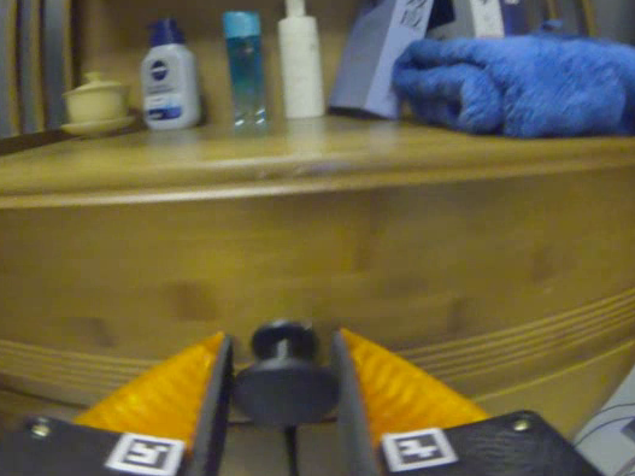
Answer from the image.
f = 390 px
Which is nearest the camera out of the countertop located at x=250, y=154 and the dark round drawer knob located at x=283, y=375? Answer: Between the countertop located at x=250, y=154 and the dark round drawer knob located at x=283, y=375, the one that comes first in depth is the dark round drawer knob.
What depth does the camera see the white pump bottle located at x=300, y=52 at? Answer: From where the picture was taken, the white pump bottle located at x=300, y=52 is about 38.3 cm away.
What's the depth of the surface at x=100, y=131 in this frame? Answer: From the viewpoint of this photo, the surface at x=100, y=131 is 36.6 cm away.
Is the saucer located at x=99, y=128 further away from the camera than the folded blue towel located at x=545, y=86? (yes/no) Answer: Yes
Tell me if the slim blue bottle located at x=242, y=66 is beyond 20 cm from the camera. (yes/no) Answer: Yes
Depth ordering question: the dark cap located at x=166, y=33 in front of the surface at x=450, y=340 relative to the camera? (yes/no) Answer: No
